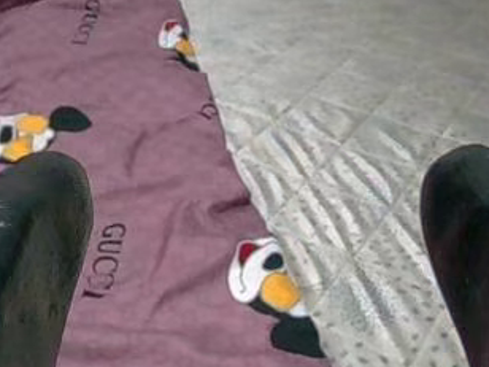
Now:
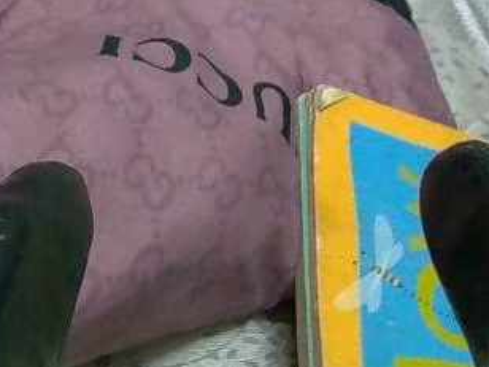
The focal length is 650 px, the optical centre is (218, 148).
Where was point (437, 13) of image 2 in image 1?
[340, 309]
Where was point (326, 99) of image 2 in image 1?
out of view
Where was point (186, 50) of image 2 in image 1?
out of view
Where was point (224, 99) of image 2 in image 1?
out of view
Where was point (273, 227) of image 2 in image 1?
out of view
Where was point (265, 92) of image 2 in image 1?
out of view
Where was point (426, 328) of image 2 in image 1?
out of view
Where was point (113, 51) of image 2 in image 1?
out of view
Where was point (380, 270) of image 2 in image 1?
out of view
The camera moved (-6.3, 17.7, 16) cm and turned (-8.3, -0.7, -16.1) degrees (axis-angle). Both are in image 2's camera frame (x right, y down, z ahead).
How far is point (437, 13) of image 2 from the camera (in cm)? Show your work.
Same point in image 1: (340, 309)
Lens distortion: small
With the camera's turn undone = (340, 309) rotated by (8.3, 0.7, 16.1) degrees = (309, 241)
Parallax in y = 241 - 13 = 228 px
Pixels from centre = 241 - 148 = 93 px
Depth = (focal length * move down - pixels from centre * move ahead) / parallax = (650 * 17.7 - 93 * 16) / 228 = (11505 - 1488) / 228 = 10017 / 228 = 43.9 cm
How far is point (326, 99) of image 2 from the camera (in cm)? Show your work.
Same point in image 1: out of view, so can't triangulate
Estimated depth ≈ 24.7 cm
